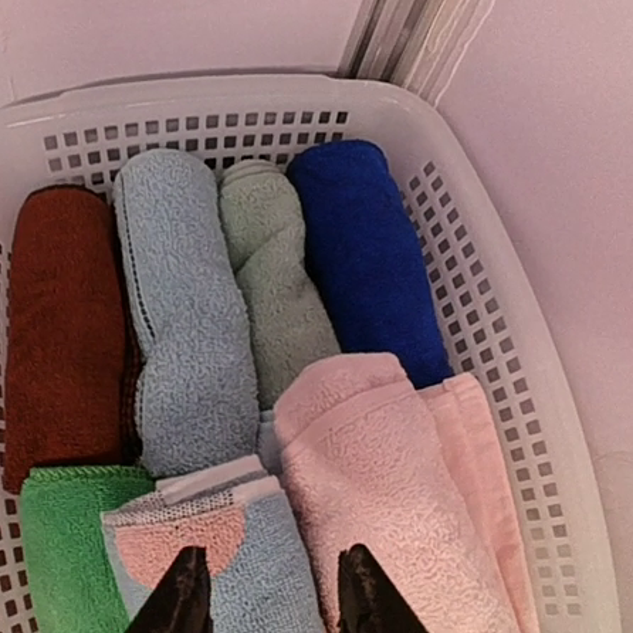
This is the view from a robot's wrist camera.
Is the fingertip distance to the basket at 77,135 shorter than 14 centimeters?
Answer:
No
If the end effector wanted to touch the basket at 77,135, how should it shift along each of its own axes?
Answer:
Left: 9.6 centimeters / up: 8.0 centimeters / forward: 16.6 centimeters
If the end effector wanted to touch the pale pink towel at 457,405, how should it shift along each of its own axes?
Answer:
Right: 8.0 centimeters / down: 3.0 centimeters / forward: 10.1 centimeters
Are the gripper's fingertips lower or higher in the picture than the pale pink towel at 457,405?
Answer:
Lower
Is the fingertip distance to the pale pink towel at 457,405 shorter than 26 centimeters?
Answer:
Yes
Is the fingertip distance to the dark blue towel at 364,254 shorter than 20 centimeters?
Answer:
Yes
